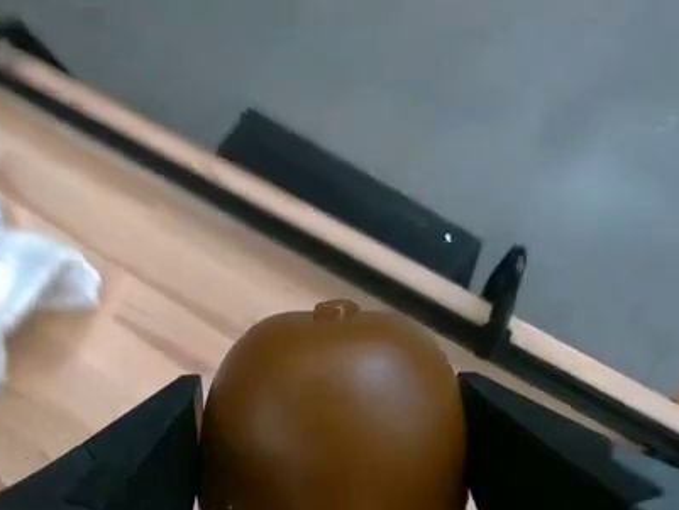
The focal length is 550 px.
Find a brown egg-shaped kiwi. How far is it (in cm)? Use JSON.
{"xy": [334, 419], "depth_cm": 8.3}
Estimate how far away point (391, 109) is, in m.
1.38
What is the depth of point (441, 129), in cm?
134.2
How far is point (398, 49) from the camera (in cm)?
140.3
